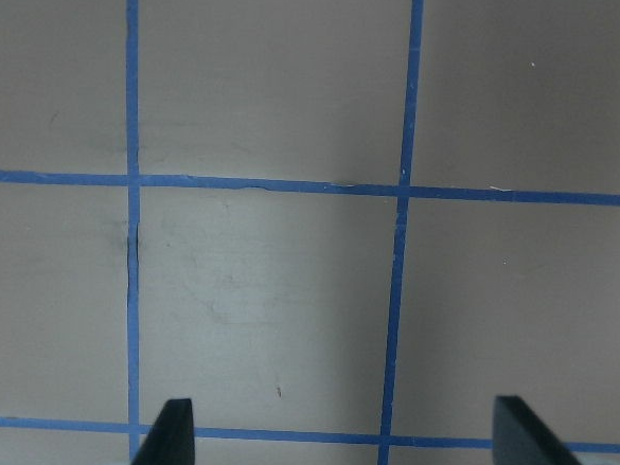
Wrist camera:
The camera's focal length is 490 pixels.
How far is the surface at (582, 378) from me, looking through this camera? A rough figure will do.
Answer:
46 cm
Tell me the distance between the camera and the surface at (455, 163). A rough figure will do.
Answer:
43 cm
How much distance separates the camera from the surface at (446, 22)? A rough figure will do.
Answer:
42 cm
